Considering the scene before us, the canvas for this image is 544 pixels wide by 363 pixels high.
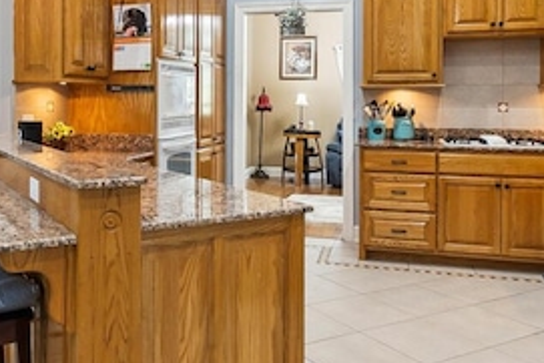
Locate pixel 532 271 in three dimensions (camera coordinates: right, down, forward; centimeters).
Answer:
(186, 61, 481)

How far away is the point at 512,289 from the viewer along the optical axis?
4378 millimetres

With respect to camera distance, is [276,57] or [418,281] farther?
[276,57]

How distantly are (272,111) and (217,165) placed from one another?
4206 millimetres

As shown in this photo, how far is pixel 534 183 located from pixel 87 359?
12.7ft

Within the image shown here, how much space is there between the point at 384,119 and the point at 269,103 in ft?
13.6

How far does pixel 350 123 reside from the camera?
5434 mm

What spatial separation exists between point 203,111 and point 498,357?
2.85m

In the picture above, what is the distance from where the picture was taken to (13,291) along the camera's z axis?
178 centimetres

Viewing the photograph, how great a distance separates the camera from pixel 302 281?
6.68ft

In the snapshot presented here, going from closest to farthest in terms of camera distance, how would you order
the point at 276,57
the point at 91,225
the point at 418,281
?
the point at 91,225 < the point at 418,281 < the point at 276,57

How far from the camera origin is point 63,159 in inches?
82.2

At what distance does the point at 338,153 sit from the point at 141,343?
21.9 feet

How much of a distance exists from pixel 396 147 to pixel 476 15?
49.0 inches

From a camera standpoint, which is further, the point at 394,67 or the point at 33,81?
the point at 394,67

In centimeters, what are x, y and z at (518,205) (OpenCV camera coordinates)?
(174, 14, 466)

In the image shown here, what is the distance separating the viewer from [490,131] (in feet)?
17.2

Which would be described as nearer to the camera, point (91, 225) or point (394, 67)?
point (91, 225)

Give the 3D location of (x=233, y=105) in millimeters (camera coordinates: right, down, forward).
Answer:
(-385, -751, 5724)

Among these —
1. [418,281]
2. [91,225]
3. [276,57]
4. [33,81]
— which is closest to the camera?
[91,225]

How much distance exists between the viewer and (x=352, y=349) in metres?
3.25

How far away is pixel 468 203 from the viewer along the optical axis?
15.5ft

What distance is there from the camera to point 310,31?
939cm
